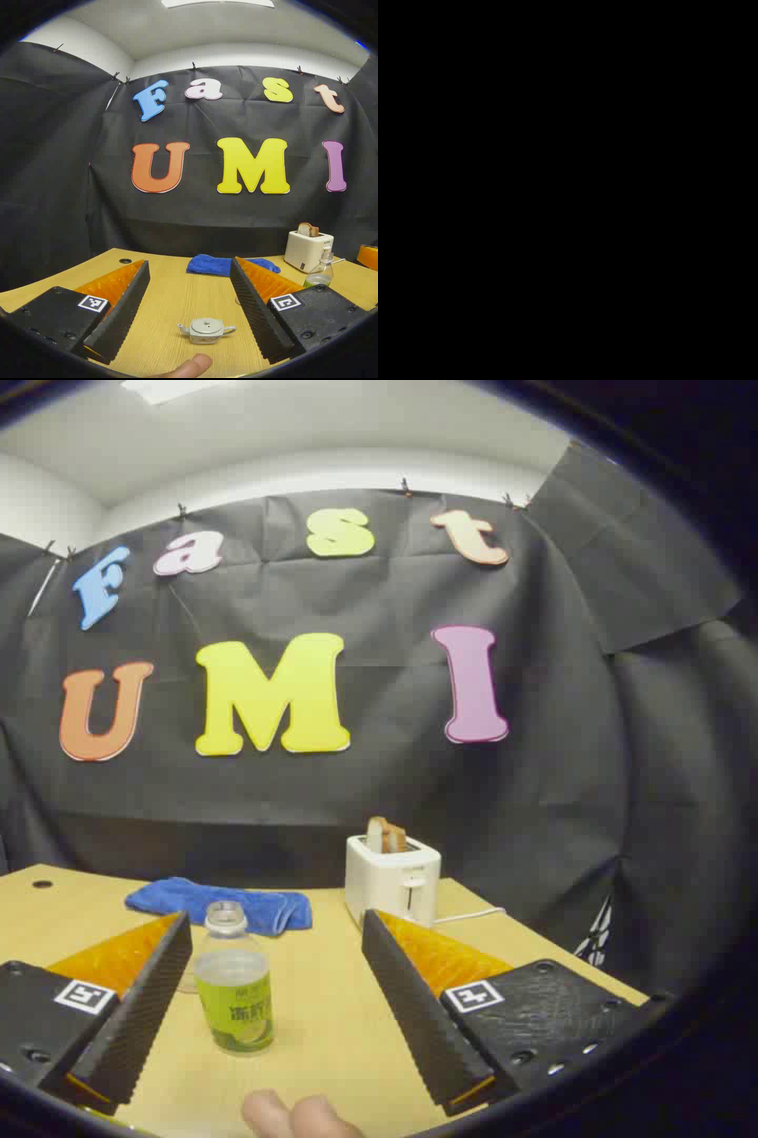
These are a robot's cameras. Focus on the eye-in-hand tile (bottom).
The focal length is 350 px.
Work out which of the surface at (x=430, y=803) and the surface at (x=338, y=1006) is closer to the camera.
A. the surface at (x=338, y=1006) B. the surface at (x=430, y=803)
A
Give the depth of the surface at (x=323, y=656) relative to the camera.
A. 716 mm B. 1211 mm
A
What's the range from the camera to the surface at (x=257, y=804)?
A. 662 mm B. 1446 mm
A
